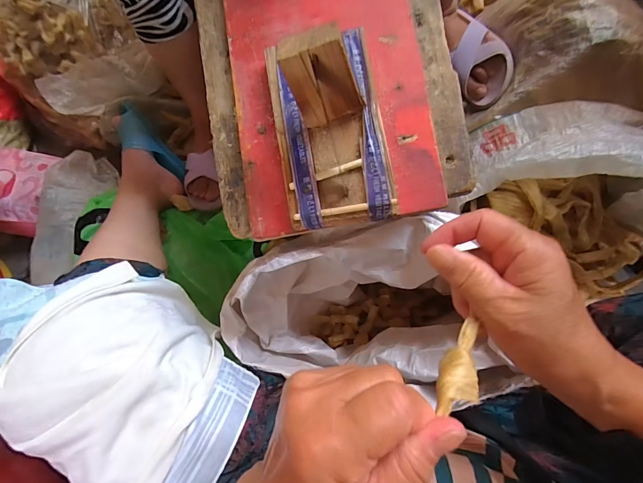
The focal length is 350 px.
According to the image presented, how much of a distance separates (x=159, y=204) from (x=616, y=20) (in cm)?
75.2

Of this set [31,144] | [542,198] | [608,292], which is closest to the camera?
[542,198]

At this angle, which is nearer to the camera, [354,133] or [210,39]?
[354,133]

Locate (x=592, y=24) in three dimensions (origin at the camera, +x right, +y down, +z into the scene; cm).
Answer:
(36.9, -29.5, 47.9)

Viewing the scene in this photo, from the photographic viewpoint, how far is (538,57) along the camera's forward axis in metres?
0.530

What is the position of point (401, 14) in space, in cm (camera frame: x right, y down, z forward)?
(7.1, -19.9, 30.9)

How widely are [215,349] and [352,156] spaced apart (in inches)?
11.13

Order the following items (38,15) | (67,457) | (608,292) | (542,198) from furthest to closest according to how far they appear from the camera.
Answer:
(38,15), (608,292), (542,198), (67,457)

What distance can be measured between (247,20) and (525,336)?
0.348 m

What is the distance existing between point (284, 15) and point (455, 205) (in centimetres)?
30.3

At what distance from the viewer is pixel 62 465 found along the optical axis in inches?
12.96

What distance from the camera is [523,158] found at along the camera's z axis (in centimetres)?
42.9

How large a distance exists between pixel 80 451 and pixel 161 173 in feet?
1.554

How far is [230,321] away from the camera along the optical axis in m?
0.455

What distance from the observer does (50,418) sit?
1.021ft

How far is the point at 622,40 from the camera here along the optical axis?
47.0 cm

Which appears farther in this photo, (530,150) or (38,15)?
(38,15)

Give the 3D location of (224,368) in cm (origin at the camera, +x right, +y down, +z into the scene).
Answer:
(-11.2, 14.6, 40.6)

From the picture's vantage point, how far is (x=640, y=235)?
55.5 cm

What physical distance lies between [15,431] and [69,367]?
66mm

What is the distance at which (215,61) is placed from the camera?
0.345 m

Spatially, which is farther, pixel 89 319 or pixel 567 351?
pixel 89 319

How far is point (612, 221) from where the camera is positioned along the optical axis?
0.556 metres
